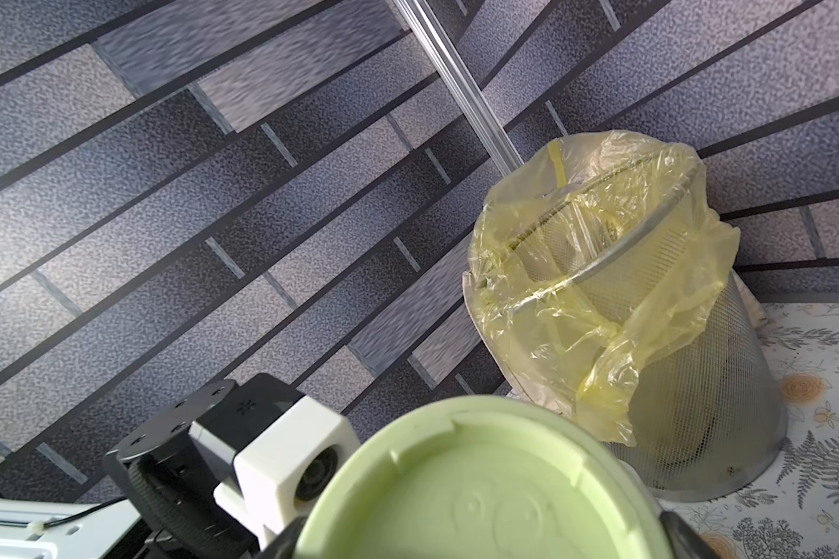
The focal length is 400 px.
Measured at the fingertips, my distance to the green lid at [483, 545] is 0.009 metres.
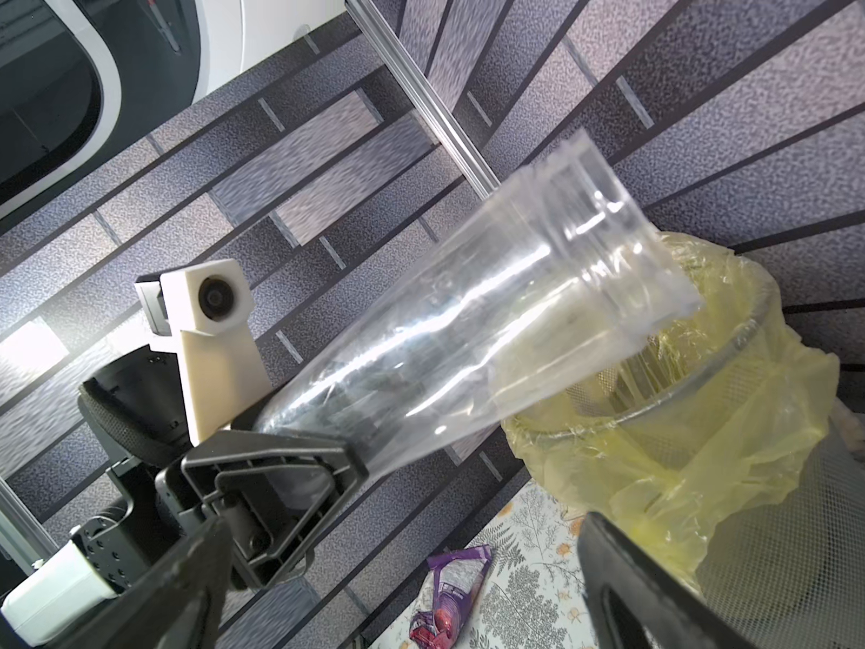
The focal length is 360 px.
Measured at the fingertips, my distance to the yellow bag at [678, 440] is 0.234 metres.
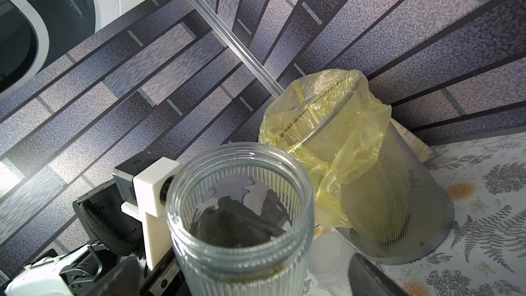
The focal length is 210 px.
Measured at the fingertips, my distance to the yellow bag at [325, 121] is 0.253 metres.
